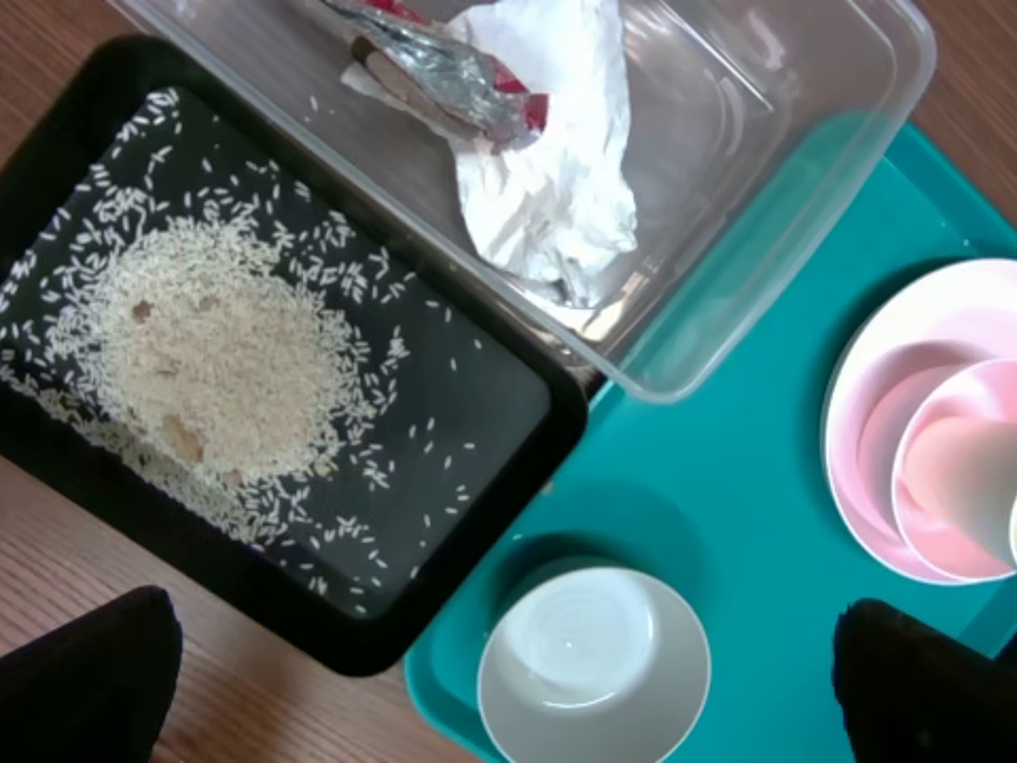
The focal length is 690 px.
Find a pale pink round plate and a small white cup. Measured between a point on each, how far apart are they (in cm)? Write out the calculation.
Pale pink round plate: at (990, 308), depth ≈ 38.7 cm
Small white cup: at (596, 660), depth ≈ 38.9 cm
Offset across the image ≈ 30.0 cm
Depth offset = 38.9 - 38.7 = 0.2 cm
Total distance = √(offset across the image² + depth offset²) = √(30.0² + 0.2²) = 30.0 cm
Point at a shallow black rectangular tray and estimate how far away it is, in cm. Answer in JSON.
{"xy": [138, 64], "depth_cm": 31.5}
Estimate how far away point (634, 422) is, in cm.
37.7
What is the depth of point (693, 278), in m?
0.36
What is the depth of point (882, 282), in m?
0.39
